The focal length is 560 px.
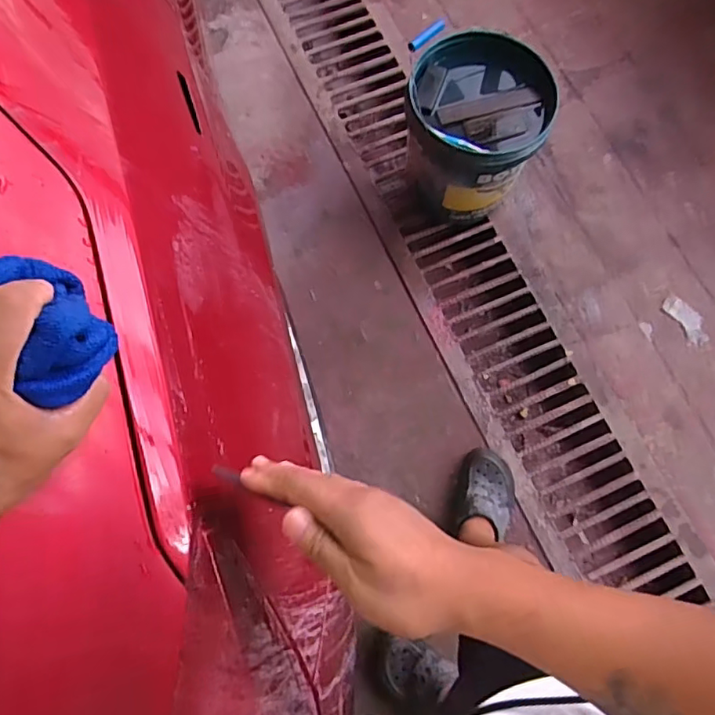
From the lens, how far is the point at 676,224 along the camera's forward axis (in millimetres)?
1530

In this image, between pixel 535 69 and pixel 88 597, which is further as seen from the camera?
pixel 535 69

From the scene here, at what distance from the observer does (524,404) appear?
1449 mm

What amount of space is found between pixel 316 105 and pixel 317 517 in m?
1.495

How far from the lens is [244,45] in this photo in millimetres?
1714

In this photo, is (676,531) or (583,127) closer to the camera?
(676,531)

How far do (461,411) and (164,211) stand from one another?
96.5 centimetres

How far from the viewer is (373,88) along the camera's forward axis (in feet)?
5.668

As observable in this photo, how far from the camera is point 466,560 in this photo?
36.3 cm

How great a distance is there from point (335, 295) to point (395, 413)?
338 millimetres

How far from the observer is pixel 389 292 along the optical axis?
142.4 cm

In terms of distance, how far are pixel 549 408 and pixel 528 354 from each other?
0.145 meters

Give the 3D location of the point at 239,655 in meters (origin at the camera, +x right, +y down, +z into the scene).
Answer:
(-0.085, 0.216, 0.408)

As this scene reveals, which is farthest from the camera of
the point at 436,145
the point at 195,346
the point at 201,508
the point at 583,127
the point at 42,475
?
the point at 583,127

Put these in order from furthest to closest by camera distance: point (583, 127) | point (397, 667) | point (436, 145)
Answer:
point (583, 127), point (436, 145), point (397, 667)

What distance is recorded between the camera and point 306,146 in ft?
5.161

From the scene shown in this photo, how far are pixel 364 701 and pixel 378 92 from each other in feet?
5.273

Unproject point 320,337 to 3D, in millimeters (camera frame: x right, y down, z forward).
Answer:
(-91, -49, 1373)

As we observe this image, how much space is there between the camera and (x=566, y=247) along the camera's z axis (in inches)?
58.80

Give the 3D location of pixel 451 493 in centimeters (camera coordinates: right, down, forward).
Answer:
(20.2, 29.4, 121.9)

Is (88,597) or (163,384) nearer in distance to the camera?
(88,597)

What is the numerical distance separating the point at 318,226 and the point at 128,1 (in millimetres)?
985

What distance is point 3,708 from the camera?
0.343 m
